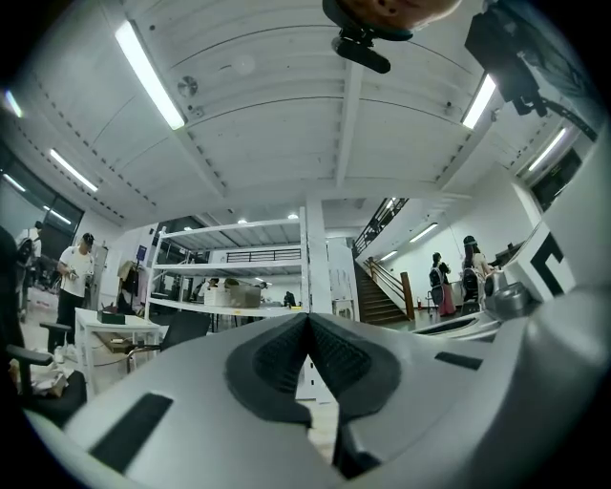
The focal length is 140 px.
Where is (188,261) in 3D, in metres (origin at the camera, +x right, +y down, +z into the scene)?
(-1.791, 0.252, 1.845)

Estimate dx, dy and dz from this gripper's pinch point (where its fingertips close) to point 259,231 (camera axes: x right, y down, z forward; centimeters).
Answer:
(-52.9, -20.1, 145.8)

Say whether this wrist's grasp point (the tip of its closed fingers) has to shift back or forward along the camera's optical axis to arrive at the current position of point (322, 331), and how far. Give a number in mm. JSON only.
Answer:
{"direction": "back", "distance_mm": 22}

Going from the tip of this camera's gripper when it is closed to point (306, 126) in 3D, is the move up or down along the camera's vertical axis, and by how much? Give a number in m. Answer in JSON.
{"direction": "up", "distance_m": 1.414}

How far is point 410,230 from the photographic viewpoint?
3981 mm

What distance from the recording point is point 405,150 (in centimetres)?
159.3

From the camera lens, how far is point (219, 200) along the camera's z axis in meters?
2.262

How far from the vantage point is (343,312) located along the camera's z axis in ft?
10.589

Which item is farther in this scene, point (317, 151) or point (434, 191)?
point (434, 191)

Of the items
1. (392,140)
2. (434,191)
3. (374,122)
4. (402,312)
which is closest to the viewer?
(374,122)

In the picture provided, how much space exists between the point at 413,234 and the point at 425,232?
0.696 m

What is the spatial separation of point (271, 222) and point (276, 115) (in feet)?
3.905

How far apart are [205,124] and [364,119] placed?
182.4 centimetres

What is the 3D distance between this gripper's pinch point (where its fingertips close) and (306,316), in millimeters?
9

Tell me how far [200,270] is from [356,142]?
2.447 m

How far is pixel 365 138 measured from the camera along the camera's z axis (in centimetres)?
149.9

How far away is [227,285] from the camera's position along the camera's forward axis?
5.048ft

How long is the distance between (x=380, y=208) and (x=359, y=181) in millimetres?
2896

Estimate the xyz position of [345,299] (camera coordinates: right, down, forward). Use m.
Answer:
(0.969, 1.348, 3.356)

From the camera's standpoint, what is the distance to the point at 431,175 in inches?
76.20

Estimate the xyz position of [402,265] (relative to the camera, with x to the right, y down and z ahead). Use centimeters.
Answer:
(348.5, 76.6, 460.8)

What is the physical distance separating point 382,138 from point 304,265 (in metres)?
1.860

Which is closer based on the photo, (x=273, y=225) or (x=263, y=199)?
(x=273, y=225)

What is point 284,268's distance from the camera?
148.7 cm

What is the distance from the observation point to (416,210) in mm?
2988

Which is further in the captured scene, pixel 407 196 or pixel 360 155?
pixel 407 196

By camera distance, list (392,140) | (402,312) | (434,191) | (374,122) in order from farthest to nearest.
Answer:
(402,312) > (434,191) > (392,140) > (374,122)
